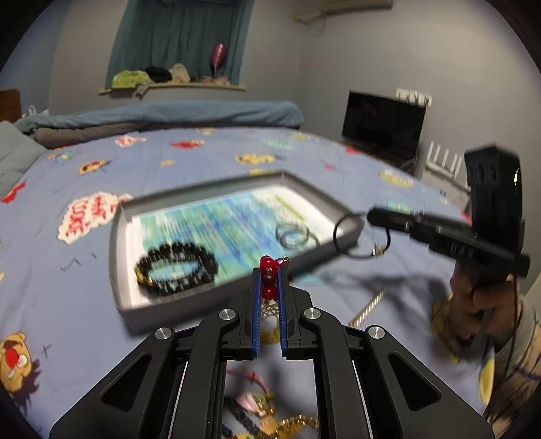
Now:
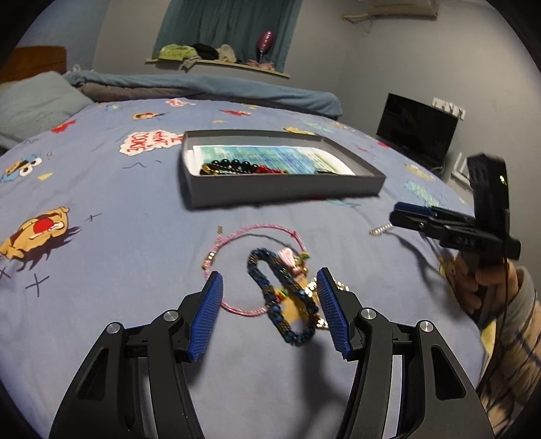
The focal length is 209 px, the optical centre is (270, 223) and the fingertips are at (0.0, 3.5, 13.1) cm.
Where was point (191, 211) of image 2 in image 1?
[134, 338]
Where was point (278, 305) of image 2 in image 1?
out of view
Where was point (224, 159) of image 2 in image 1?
[164, 243]
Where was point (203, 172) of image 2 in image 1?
[137, 280]
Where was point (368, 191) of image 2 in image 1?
[345, 244]
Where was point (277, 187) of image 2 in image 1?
[225, 293]
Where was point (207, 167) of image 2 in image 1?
[140, 270]
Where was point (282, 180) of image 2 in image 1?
[231, 287]
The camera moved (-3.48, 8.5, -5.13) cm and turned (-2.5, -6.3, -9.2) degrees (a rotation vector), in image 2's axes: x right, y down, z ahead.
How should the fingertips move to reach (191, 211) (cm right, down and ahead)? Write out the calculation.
Same point in image 1: (134, 338)
Lens distortion: too large to triangulate
Depth by eye ≈ 19.3 cm
Right of the camera ≈ -7.7 cm
Down from the camera ≈ -1.1 cm
Offset = (right, down, depth) - fingertips = (-7.7, -1.1, 19.3) - (0.0, 3.5, 13.1) = (-7.7, -4.6, 6.2) cm
Between the fingers? no
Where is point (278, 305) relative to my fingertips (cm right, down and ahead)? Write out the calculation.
Same point in image 1: out of view, so can't triangulate
Depth by eye ≈ 12.7 cm
Right of the camera ≈ 0.5 cm
Down from the camera ≈ 5.3 cm
Offset = (right, down, depth) - fingertips = (0.5, 5.3, 12.7) - (0.0, 3.5, 13.1) = (0.5, 1.8, -0.4) cm
Between the fingers? maybe
